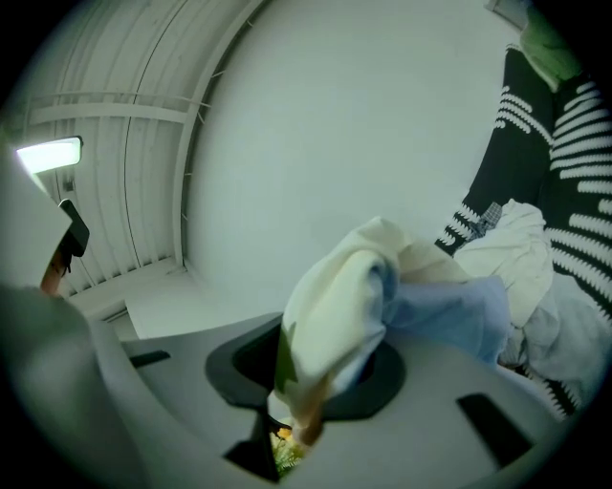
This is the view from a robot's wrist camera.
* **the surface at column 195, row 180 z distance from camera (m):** 1.2
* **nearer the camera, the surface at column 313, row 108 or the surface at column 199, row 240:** surface at column 313, row 108
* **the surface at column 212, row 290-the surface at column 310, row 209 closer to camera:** surface at column 310, row 209
